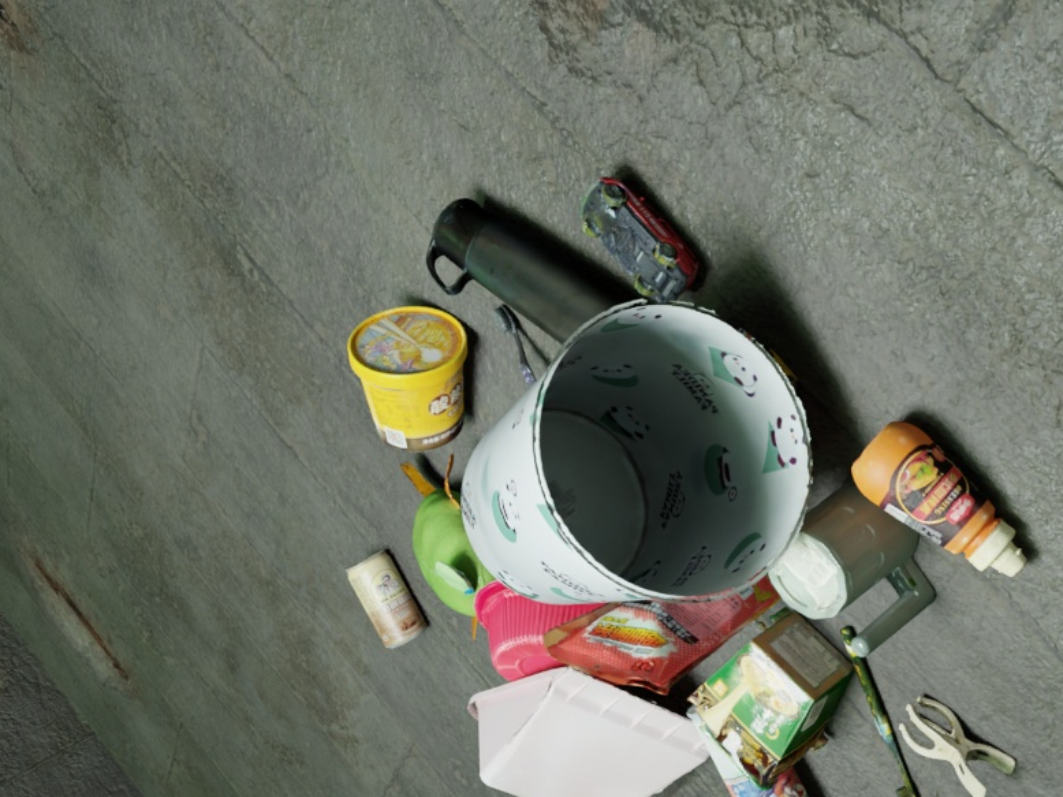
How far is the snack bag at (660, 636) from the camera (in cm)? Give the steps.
Edges: (543, 642), (779, 600)
Physical span parallel to the image plane ≈ 21.3 cm
Apparent span = sqrt((779 - 543)^2 + (642 - 600)^2) = 240 px
Focal length ≈ 1250 px
Depth = focal length * physical span / apparent span = 1250 * 21.3 / 240 = 110.9 cm
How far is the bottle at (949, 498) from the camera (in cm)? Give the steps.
Edges: (871, 439), (1015, 575)
Physical span parallel to the image plane ≈ 15.2 cm
Apparent span = sqrt((1015 - 871)^2 + (575 - 439)^2) = 198 px
Depth = focal length * physical span / apparent span = 1250 * 15.2 / 198 = 96.0 cm
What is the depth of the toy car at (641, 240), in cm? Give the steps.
Edges: (593, 186), (685, 292)
Physical span parallel to the image plane ≈ 11.8 cm
Apparent span = sqrt((685 - 593)^2 + (292 - 186)^2) = 140 px
Depth = focal length * physical span / apparent span = 1250 * 11.8 / 140 = 105.4 cm
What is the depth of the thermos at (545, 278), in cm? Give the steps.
Edges: (439, 215), (636, 298)
Physical span parallel to the image plane ≈ 19.6 cm
Apparent span = sqrt((636 - 439)^2 + (298 - 215)^2) = 214 px
Depth = focal length * physical span / apparent span = 1250 * 19.6 / 214 = 114.5 cm
